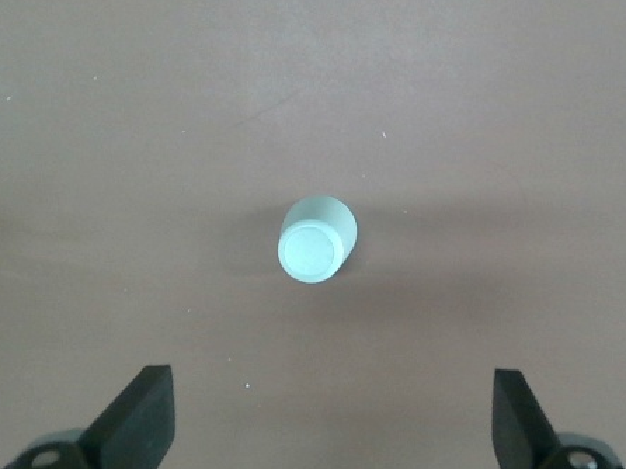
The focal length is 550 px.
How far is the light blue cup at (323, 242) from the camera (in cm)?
47.4
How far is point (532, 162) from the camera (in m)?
0.538
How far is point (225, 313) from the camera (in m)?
0.556
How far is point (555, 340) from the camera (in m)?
0.561
